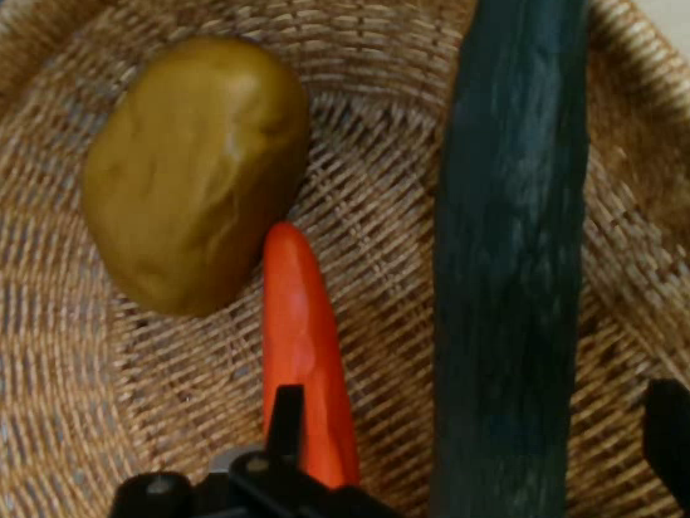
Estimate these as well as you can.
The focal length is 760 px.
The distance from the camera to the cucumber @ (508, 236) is 17.5 centimetres.
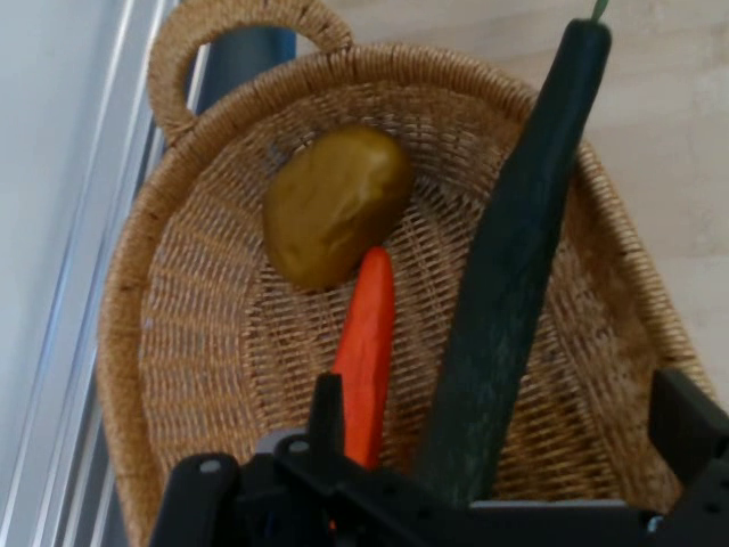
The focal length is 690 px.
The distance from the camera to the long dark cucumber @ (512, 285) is 28.2 centimetres.
